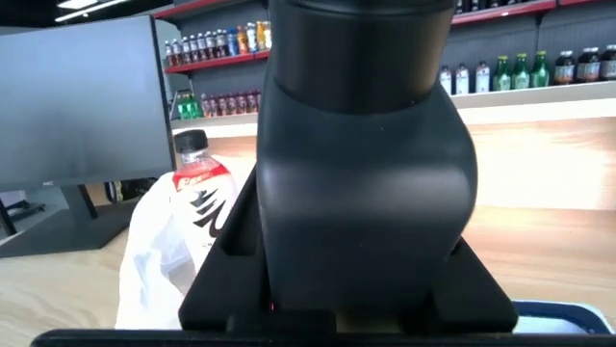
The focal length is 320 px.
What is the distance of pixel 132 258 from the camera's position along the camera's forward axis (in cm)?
31.9

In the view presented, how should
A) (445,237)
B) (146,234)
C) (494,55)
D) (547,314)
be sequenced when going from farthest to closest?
(494,55) > (146,234) > (547,314) > (445,237)

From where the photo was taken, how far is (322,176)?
0.172 ft

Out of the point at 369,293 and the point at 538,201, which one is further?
the point at 538,201

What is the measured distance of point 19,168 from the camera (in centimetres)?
59.1

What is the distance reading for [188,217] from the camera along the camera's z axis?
30.1cm

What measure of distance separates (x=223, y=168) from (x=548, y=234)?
16.69 inches

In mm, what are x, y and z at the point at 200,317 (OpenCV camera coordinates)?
(-22, 30, 67)

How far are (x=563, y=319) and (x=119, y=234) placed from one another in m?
0.661

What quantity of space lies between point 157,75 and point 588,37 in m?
1.812

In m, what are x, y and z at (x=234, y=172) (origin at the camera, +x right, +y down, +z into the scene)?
(-0.076, -0.002, 0.334)

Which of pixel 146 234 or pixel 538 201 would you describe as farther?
pixel 538 201

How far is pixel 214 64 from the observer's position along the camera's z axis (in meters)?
1.963

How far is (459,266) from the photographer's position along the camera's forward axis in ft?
0.261

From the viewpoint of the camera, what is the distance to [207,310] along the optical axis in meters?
0.068

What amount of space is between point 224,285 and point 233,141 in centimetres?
58.0

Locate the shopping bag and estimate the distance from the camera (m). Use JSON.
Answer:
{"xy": [144, 280], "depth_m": 0.320}

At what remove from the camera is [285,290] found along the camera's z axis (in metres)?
0.071
